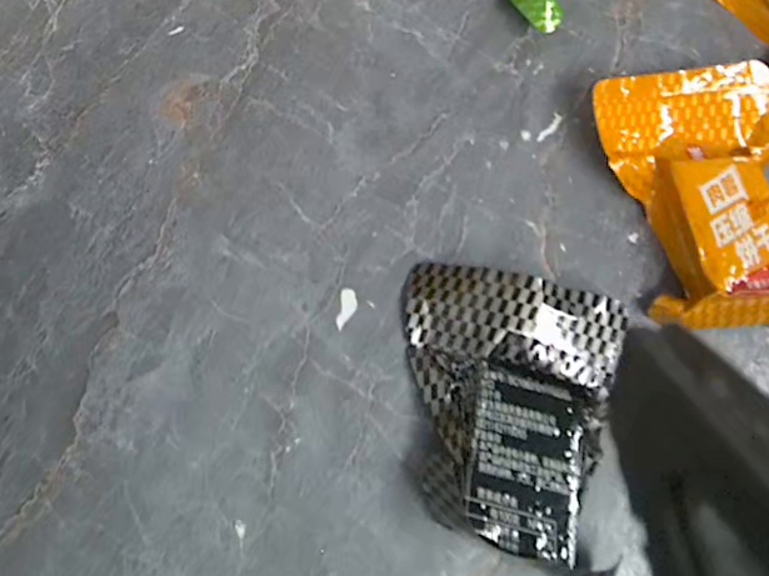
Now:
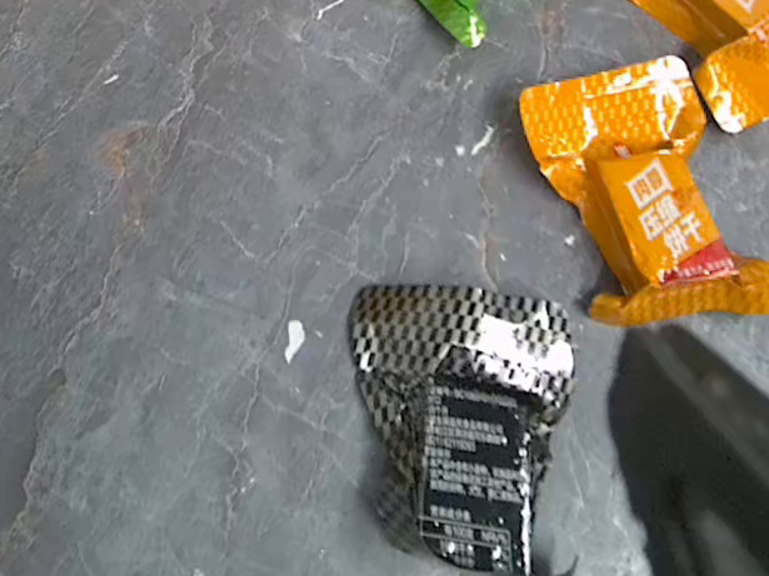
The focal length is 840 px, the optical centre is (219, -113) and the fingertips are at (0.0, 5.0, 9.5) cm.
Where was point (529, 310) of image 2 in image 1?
[589, 304]
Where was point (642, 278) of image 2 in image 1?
[708, 284]
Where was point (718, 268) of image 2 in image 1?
out of view
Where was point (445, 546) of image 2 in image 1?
[490, 529]
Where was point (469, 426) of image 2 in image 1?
[521, 414]
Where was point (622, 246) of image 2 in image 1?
[689, 250]
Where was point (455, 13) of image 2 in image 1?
out of view
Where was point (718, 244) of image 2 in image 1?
out of view
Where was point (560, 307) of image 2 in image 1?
[621, 305]
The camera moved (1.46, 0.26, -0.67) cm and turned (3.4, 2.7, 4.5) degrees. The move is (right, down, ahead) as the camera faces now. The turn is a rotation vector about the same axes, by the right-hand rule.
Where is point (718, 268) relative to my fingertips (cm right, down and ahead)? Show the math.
Match in image 1: out of view, so can't triangulate
Estimated depth ~ 27.5 cm
Right of the camera ~ 16.4 cm
Down from the camera ~ 11.7 cm
Offset = (right, down, depth) - fingertips = (16.4, 11.7, 27.5) - (0.0, 5.0, 9.5) = (16.4, 6.7, 18.0) cm
Between the fingers? no
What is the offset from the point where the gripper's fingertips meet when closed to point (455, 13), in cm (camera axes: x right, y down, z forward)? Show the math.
Match in image 1: out of view, so can't triangulate
Estimated depth ~ 33.0 cm
Right of the camera ~ 9.3 cm
Down from the camera ~ 4.6 cm
Offset = (right, down, depth) - fingertips = (9.3, 4.6, 33.0) - (0.0, 5.0, 9.5) = (9.3, -0.4, 23.5) cm
Between the fingers? no
